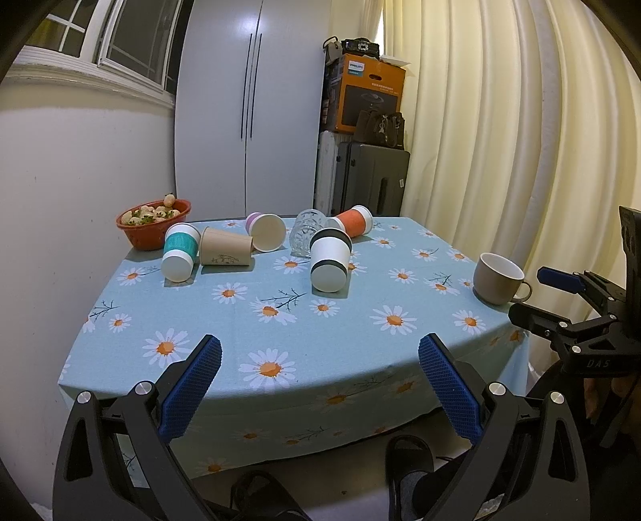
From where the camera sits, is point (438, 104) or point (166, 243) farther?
point (438, 104)

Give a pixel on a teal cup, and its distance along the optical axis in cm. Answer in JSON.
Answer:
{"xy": [180, 253], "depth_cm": 34.4}

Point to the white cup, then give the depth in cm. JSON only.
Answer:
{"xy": [329, 260], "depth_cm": 35.8}

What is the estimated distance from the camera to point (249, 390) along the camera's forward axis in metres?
0.219

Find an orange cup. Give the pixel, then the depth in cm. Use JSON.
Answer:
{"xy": [352, 221], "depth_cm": 53.3}

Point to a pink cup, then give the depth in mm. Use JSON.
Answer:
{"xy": [266, 231], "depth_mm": 463}

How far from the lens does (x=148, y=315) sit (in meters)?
0.284

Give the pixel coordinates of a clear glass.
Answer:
(305, 231)

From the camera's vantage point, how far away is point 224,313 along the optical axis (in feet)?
1.028

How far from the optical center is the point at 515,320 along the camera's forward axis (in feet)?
0.469

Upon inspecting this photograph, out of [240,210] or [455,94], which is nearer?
[455,94]

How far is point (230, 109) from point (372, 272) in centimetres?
150.4

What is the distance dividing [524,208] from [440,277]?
0.626 metres

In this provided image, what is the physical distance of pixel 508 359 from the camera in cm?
38.7

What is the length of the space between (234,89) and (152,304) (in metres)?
1.552

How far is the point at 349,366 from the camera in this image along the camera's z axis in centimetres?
25.8

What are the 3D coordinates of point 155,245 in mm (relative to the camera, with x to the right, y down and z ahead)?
(-342, -47, 428)

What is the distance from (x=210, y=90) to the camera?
3.867ft

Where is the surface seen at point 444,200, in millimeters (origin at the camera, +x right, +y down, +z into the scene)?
(638, -351, 1144)

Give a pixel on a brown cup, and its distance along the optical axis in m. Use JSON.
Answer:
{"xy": [226, 251], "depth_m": 0.389}

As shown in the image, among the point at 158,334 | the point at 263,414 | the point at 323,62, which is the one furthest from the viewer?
the point at 323,62

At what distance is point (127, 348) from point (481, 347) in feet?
1.679

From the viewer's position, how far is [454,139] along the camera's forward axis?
38.86 inches
